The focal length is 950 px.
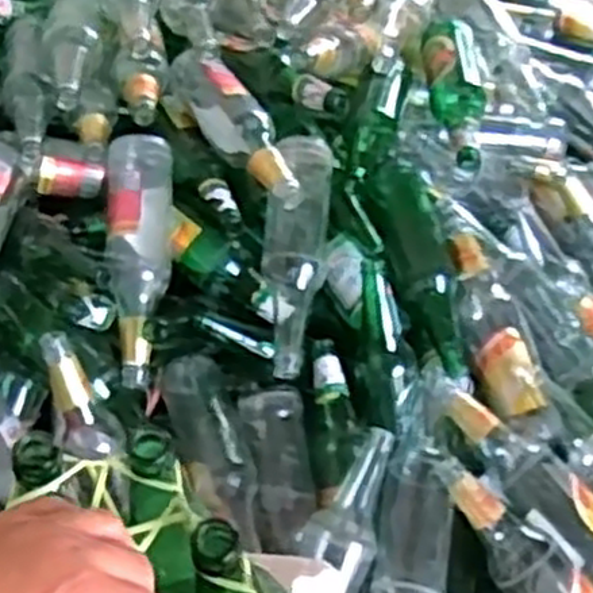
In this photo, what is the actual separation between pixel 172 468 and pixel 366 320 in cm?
53.6

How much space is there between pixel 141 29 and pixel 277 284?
326 millimetres

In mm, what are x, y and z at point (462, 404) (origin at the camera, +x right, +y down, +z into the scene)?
(170, 111, 999)

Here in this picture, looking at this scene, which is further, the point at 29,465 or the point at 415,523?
the point at 415,523

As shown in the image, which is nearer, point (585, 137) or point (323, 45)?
point (323, 45)

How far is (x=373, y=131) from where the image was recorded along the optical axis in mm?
1141

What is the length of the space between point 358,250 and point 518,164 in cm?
29.5

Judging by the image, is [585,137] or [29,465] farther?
[585,137]

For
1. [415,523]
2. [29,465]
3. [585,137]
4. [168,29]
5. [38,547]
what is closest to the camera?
[38,547]

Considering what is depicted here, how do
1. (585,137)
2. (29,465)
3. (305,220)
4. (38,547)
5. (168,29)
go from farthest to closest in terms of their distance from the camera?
1. (585,137)
2. (168,29)
3. (305,220)
4. (29,465)
5. (38,547)

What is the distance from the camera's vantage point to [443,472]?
959 millimetres

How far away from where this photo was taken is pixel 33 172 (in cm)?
101.2

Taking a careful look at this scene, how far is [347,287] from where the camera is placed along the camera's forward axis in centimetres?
107.1

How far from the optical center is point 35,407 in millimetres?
995

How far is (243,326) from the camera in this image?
1.012 metres

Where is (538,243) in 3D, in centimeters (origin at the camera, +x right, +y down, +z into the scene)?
(29.3, -6.4, 118.6)

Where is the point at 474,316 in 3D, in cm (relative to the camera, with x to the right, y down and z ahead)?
(19.7, 2.2, 107.8)

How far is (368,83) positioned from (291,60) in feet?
0.440

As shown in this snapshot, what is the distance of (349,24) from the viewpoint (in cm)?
119.1

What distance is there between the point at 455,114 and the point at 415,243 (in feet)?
0.634

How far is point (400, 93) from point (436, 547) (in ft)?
1.790

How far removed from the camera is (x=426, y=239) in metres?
1.097

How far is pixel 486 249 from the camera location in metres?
1.101
